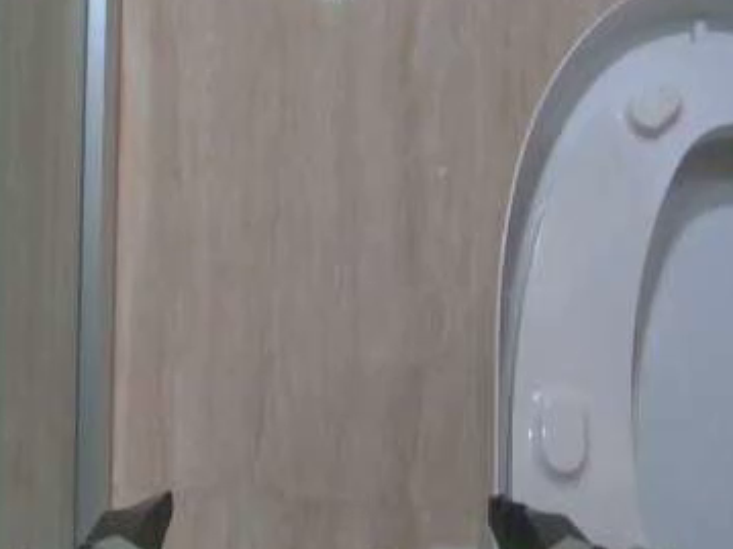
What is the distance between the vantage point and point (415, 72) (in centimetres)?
78.5

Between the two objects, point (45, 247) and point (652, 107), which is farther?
point (45, 247)

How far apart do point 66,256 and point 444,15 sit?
48.0 centimetres

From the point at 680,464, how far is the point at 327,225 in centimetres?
40.3

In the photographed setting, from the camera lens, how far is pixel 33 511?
668 mm

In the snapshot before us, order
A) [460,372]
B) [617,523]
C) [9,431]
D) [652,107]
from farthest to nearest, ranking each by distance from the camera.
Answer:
[460,372]
[9,431]
[652,107]
[617,523]

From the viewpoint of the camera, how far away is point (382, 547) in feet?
2.346

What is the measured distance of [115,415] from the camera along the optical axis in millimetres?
722

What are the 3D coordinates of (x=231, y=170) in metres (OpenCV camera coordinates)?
(-0.160, -0.090, 0.762)

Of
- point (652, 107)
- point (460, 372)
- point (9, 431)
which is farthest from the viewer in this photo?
point (460, 372)

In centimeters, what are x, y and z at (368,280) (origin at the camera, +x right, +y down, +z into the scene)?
(-0.2, 0.6, 75.2)

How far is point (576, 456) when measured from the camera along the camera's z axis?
44.3 centimetres

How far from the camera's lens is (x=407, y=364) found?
29.13 inches

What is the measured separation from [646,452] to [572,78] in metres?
0.225

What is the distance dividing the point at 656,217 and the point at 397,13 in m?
0.390

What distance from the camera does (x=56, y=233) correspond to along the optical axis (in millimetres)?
699

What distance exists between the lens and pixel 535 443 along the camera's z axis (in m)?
0.451

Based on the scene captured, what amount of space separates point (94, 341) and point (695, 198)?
604 millimetres

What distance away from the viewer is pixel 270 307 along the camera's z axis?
745mm

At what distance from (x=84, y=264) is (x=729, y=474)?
2.112 ft

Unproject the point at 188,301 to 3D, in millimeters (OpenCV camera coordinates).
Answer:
(-207, 23, 742)

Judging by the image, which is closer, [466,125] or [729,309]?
[729,309]

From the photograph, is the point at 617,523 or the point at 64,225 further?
the point at 64,225
